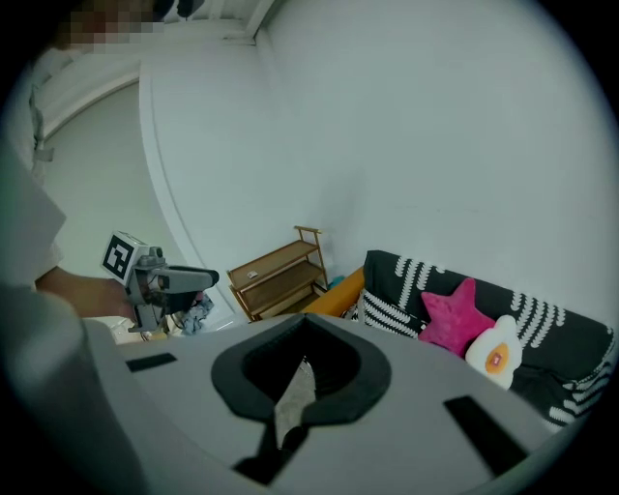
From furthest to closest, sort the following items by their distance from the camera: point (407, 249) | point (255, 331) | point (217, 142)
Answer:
1. point (217, 142)
2. point (407, 249)
3. point (255, 331)

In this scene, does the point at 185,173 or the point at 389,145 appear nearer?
the point at 389,145

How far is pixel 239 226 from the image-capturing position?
1.073m

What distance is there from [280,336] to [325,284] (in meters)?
1.313

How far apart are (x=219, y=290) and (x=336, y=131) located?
1452 mm

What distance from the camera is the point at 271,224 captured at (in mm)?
1204

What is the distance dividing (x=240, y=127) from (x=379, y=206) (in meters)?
1.161

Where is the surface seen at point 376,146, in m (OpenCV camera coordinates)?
(0.340, -0.500, 0.616)

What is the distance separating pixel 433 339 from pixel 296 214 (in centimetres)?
129.3

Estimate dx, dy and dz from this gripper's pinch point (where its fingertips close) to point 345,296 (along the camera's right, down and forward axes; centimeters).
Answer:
(21.7, 23.9, 69.7)

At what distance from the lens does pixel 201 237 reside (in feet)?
3.088

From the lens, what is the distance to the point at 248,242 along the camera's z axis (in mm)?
1134

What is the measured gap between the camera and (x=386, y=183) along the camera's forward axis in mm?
665

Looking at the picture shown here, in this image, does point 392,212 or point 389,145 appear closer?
point 389,145

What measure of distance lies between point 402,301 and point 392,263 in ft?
0.741

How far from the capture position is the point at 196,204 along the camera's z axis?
87.7cm

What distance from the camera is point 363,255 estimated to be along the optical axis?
0.999 m

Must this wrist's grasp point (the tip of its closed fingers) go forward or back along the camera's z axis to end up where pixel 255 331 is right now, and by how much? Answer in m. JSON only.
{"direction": "back", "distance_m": 0.033}

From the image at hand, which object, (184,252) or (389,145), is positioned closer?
(389,145)

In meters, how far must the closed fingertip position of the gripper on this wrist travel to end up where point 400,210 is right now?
0.763

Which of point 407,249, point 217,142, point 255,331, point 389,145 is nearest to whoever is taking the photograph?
point 255,331

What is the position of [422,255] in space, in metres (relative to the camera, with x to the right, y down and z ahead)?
(0.578, 0.052, 0.640)

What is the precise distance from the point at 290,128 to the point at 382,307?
1.483 meters

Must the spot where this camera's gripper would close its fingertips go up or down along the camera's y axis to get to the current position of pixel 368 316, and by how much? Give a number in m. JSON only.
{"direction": "down", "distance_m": 0.358}

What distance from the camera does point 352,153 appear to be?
0.741 meters

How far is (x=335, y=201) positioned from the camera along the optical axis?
101.0 cm

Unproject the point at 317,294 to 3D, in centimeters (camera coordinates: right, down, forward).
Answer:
(9.0, 51.6, 149.9)
